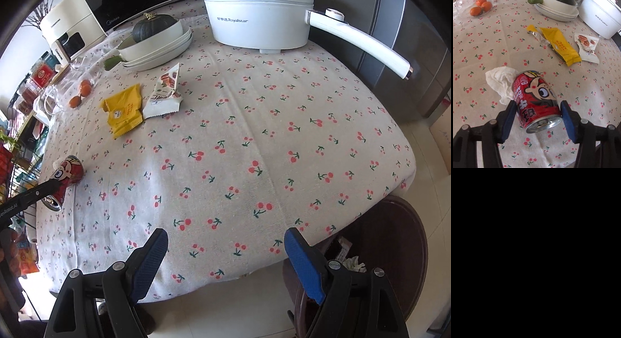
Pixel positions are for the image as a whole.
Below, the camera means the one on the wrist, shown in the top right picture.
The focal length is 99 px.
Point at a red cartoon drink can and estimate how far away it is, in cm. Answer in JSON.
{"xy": [537, 99], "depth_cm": 11.2}
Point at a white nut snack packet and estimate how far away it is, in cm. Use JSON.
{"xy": [587, 46], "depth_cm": 26.5}
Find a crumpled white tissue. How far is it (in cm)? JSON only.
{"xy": [500, 81], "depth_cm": 14.4}
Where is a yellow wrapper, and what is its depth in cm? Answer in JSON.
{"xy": [558, 44], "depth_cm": 24.8}
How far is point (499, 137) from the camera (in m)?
0.06
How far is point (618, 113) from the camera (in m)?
0.21
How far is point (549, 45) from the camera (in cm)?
23.2
